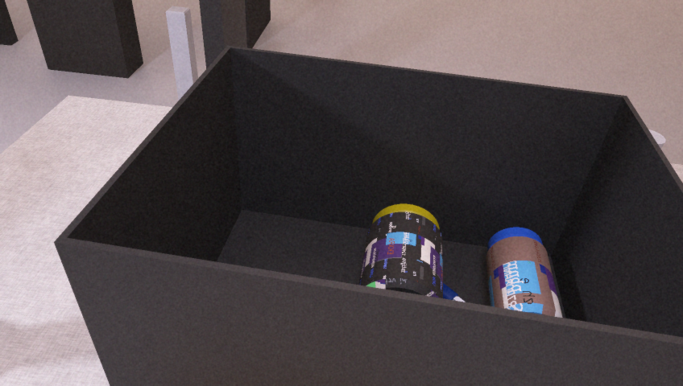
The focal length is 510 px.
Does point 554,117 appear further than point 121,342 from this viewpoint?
Yes

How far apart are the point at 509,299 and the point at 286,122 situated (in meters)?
0.30

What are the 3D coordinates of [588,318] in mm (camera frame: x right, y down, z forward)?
(240, 122, 493)

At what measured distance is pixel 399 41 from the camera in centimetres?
283.1

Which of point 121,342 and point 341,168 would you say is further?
point 341,168

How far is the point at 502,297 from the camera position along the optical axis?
1.632 ft

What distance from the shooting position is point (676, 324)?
1.155ft

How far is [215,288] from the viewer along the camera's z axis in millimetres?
291

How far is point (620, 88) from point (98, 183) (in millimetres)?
2573

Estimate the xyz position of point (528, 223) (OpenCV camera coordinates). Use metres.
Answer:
(0.220, 0.035, 0.596)

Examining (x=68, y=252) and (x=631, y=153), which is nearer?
(x=68, y=252)

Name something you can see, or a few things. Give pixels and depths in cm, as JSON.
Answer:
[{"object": "jar", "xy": [404, 252], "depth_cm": 49.1}]

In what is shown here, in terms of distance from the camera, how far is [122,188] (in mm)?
346

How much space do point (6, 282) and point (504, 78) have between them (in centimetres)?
240.9

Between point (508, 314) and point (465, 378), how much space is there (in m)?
0.06

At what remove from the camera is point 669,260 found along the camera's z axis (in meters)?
0.37

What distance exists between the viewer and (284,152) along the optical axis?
1.928ft

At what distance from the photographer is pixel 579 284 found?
525 mm
